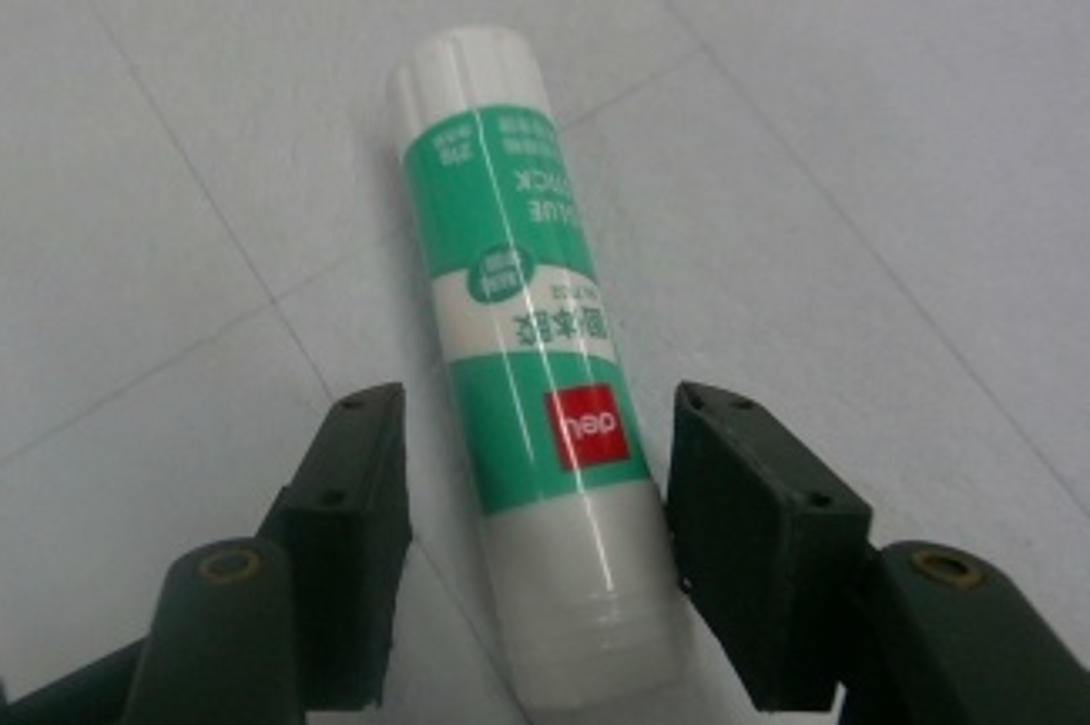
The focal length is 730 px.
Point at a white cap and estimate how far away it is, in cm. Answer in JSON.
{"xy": [467, 68], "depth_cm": 10.5}
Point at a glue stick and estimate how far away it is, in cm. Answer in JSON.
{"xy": [571, 528], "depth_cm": 9.9}
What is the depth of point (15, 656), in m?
0.12
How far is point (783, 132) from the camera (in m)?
0.13
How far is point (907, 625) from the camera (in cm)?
5.9
